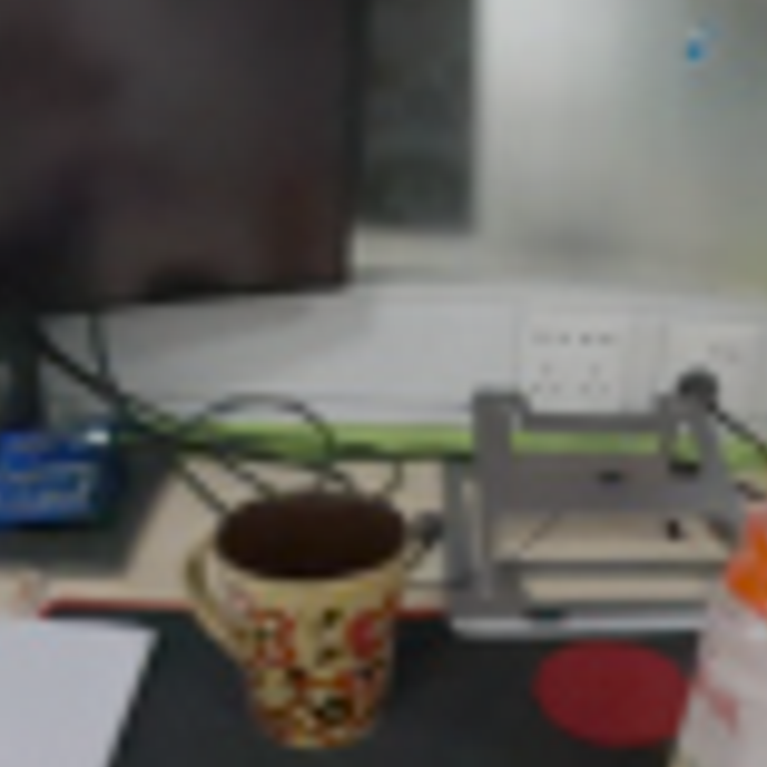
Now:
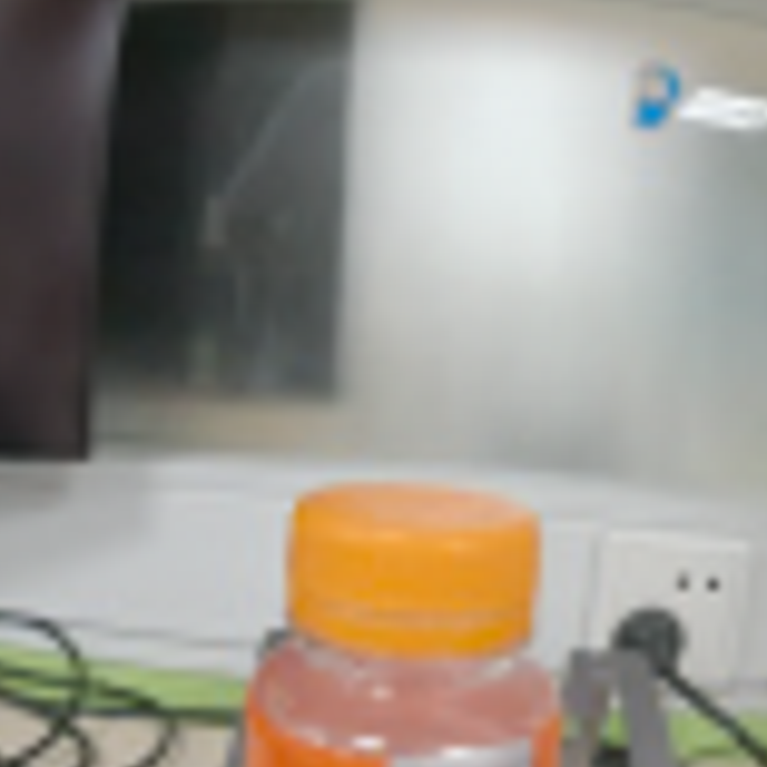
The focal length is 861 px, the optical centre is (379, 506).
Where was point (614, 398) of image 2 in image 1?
[670, 234]
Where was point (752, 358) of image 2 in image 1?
[757, 209]
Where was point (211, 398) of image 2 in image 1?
[407, 238]
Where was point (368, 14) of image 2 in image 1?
out of view
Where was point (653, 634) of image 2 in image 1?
[702, 385]
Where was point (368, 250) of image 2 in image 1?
[512, 139]
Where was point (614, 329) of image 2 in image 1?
[670, 190]
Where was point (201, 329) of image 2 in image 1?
[399, 192]
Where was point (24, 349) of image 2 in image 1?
[298, 216]
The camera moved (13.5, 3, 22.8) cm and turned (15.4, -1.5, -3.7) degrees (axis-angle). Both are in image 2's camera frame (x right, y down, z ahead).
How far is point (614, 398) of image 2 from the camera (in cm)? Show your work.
In image 1: (670, 234)
Lens distortion: too large to triangulate
Estimated depth ≈ 42.7 cm
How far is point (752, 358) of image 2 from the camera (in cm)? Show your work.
In image 1: (757, 209)
Lens distortion: too large to triangulate
Estimated depth ≈ 41.7 cm
